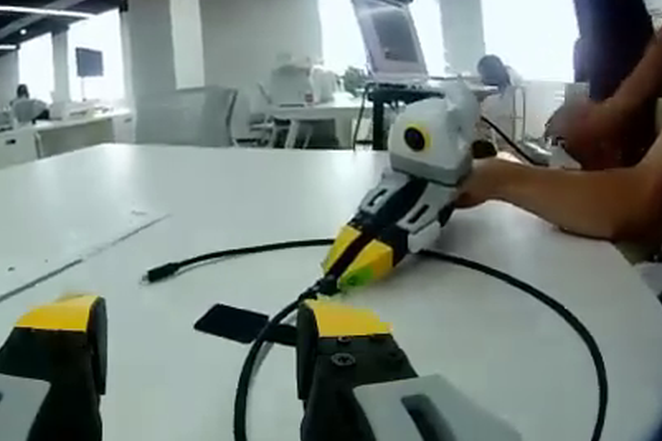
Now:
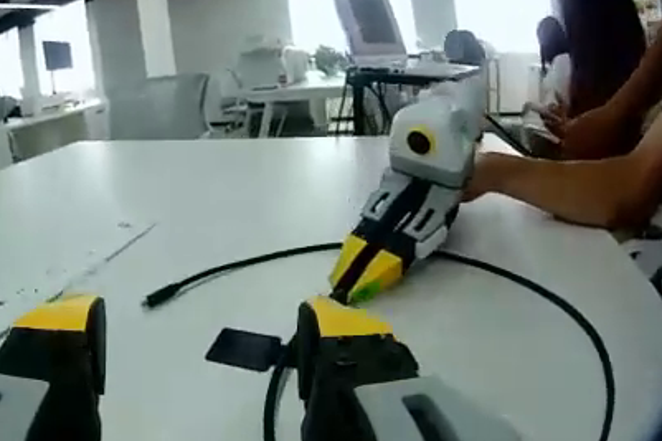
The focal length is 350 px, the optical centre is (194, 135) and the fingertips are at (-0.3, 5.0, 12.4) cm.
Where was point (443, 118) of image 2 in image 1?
[439, 117]
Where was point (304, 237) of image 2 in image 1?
[306, 232]
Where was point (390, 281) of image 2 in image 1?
[382, 272]
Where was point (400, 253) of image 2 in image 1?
[391, 243]
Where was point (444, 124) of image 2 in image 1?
[440, 123]
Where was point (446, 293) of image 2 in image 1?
[439, 289]
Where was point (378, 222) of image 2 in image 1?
[374, 215]
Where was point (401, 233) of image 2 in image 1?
[395, 226]
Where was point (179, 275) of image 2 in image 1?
[180, 257]
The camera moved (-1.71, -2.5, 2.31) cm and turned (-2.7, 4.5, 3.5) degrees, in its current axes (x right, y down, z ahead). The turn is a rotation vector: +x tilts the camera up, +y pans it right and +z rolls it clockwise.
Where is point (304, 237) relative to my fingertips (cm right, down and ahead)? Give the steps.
Match in image 1: (306, 232)
Lens distortion: small
With the camera's turn undone = (306, 232) rotated by (2.7, -4.5, -3.5) degrees = (280, 207)
Shift in y = 207 - 237 = -30 px
Pixels from centre = 207 - 135 = 72 px
Depth = (focal length * move down - pixels from centre * move ahead) / shift = (350 * (-2.5) - 72 * 2.31) / (-30) = (-875 - 166.32) / (-30) = -1041.32 / (-30) = 34.7 cm
Right of the camera: about 11.6 cm
Down from the camera: about 10.7 cm
Offset = (right, down, depth) - fingertips = (11.6, 10.7, 34.7) - (-0.3, 5.0, 12.4) = (11.9, 5.7, 22.3) cm
Between the fingers? no
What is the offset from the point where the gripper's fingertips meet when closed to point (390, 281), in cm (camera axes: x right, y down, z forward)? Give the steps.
Match in image 1: (382, 272)
Lens distortion: too large to triangulate
Estimated depth: about 21.8 cm
Right of the camera: about 14.8 cm
Down from the camera: about 11.0 cm
Offset = (right, down, depth) - fingertips = (14.8, 11.0, 21.8) - (-0.3, 5.0, 12.4) = (15.1, 6.0, 9.4) cm
Between the fingers? no
